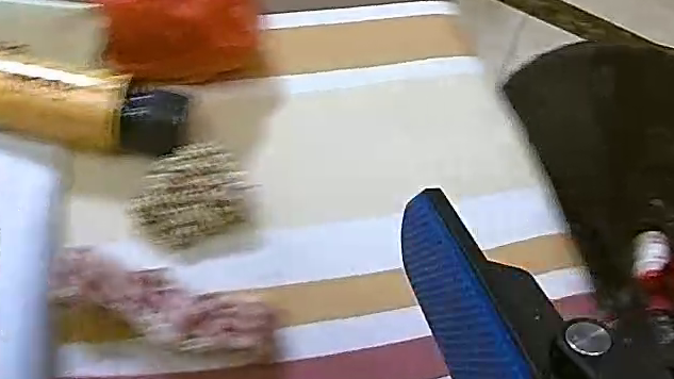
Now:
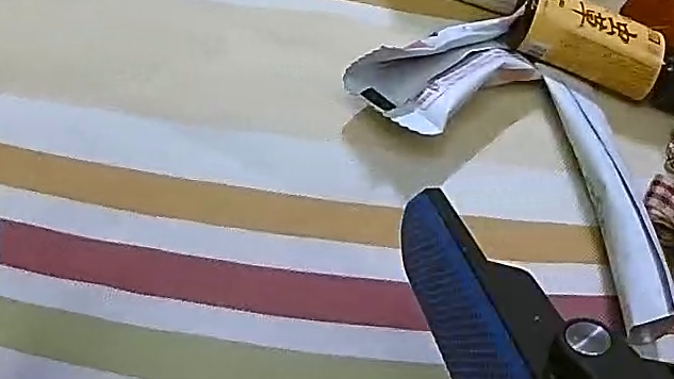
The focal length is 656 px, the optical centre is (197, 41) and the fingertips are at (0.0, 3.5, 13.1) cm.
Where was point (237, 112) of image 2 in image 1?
out of view
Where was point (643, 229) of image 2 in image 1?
[24, 310]
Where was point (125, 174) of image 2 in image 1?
out of view
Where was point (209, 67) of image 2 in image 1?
out of view
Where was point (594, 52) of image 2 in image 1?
[30, 114]
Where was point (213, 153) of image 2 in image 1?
out of view
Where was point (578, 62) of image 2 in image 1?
[28, 125]
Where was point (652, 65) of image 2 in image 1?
[99, 116]
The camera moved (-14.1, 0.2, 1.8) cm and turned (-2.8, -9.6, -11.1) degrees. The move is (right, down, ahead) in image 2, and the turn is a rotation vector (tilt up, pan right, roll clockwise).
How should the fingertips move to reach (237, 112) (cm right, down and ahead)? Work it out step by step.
Match in image 1: out of view, so can't triangulate
Depth ≈ 17.8 cm
Right of the camera = (x - centre x) · depth / focal length = (237 - 197) · 17.8 / 656 = 1.1 cm
Down from the camera = (y - centre y) · depth / focal length = (112 - 41) · 17.8 / 656 = 1.9 cm
From the fingertips = (right, down, depth) - fingertips = (1.1, 1.9, 17.8) - (0.0, 3.5, 13.1) = (1.1, -1.6, 4.7) cm
Between the fingers? no
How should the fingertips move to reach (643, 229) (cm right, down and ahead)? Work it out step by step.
Match in image 1: (24, 310)
Lens distortion: too large to triangulate
Depth ≈ 13.4 cm
Right of the camera ≈ 11.4 cm
Down from the camera ≈ 4.8 cm
From the fingertips = (right, down, depth) - fingertips = (11.4, 4.8, 13.4) - (0.0, 3.5, 13.1) = (11.4, 1.3, 0.3) cm
Between the fingers? no
